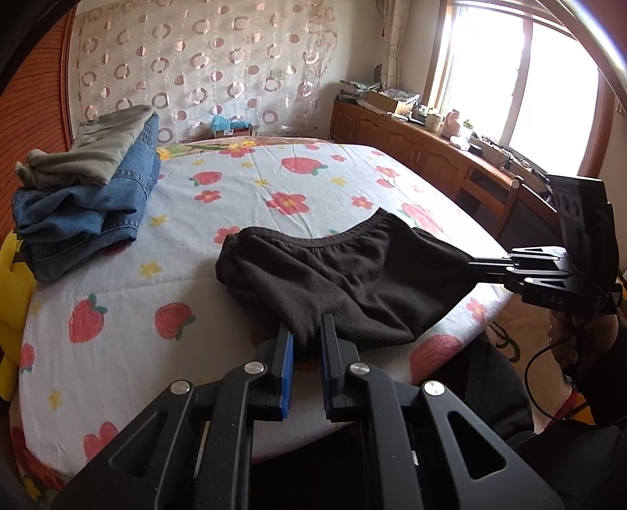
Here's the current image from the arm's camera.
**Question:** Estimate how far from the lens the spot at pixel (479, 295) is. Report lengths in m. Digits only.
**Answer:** 0.235

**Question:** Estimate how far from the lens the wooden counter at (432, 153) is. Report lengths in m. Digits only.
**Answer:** 1.270

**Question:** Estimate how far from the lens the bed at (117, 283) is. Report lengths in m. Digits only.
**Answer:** 0.180

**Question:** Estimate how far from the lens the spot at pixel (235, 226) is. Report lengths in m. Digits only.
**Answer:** 0.258

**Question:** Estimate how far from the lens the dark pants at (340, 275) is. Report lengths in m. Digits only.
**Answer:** 0.189

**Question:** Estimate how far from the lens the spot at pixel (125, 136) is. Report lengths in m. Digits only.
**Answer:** 0.183

